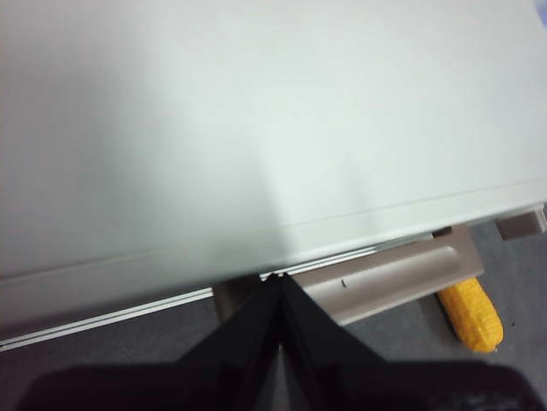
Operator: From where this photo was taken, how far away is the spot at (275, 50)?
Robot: 0.155 metres from the camera.
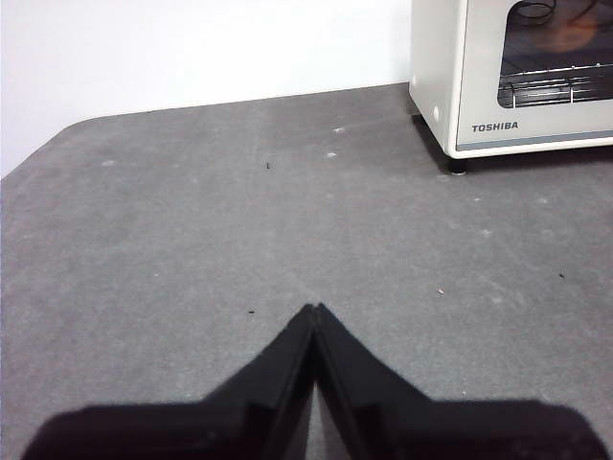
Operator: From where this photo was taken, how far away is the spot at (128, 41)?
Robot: 0.683 metres from the camera.
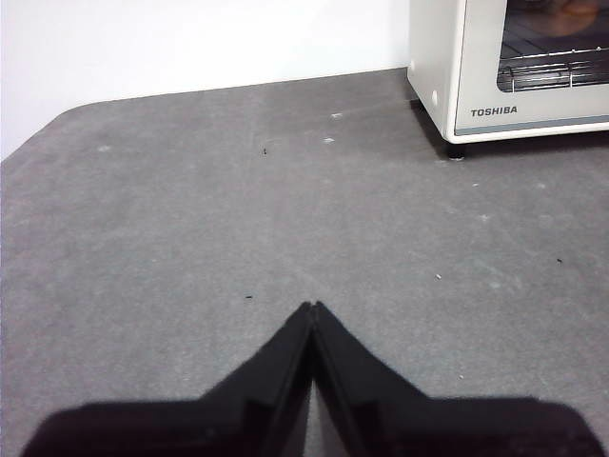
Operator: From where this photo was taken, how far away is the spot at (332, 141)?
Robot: 0.511 metres from the camera.
